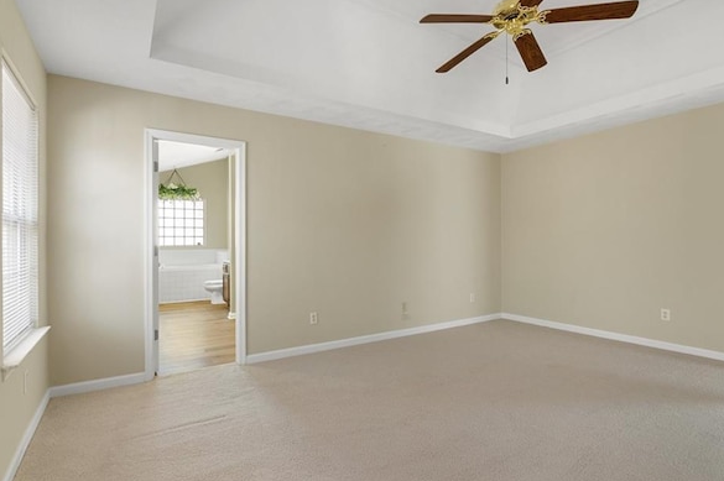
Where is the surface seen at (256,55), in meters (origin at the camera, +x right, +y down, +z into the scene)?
(-0.85, -1.49, 3.26)

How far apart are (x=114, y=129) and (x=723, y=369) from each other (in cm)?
569

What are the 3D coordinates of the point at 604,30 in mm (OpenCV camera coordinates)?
(2284, -1984, 3906)

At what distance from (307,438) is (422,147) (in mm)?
3861

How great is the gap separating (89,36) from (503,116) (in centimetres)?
427

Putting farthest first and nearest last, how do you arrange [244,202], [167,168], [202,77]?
[167,168] → [244,202] → [202,77]

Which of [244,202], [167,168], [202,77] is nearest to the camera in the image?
[202,77]

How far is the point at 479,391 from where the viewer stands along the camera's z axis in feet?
10.5

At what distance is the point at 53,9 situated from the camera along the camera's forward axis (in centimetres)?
222

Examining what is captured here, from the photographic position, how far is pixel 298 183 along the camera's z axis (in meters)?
4.23

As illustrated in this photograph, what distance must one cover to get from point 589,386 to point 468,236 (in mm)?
2753

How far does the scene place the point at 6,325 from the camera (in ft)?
6.89

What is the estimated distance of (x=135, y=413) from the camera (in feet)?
8.96

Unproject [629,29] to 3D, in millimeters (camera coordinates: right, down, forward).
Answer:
(2446, -1939, 3803)

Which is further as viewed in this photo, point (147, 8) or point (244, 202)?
point (244, 202)

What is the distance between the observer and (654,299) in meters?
4.52

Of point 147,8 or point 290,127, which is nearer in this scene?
point 147,8

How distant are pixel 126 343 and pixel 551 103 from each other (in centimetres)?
495

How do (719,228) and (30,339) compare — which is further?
(719,228)

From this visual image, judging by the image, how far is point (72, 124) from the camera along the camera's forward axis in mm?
3067

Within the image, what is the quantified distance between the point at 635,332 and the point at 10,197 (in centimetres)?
576

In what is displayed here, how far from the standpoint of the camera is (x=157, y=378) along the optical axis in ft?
11.2

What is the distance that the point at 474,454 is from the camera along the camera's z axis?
2.25 metres
